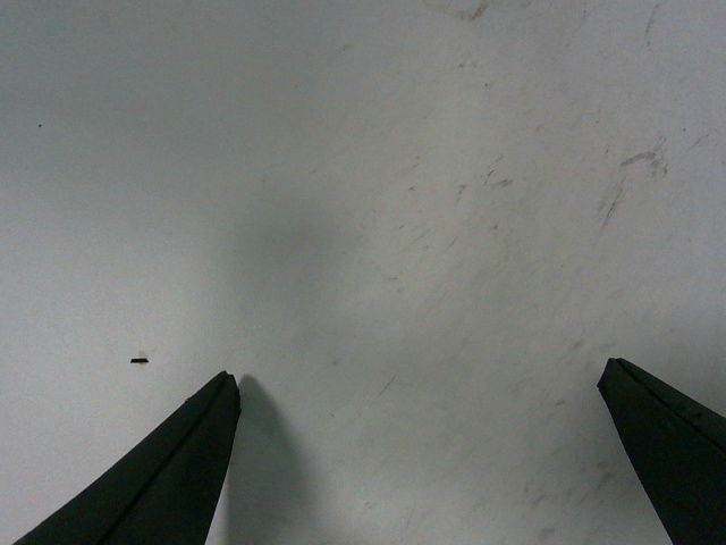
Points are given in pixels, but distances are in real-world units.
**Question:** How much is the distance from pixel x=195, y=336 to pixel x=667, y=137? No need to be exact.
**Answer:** approx. 131 millimetres

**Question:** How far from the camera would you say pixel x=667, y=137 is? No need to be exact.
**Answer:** approx. 118 millimetres

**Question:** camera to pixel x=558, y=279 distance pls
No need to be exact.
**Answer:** approx. 109 millimetres

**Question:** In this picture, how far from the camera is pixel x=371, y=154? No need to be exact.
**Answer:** approx. 116 millimetres

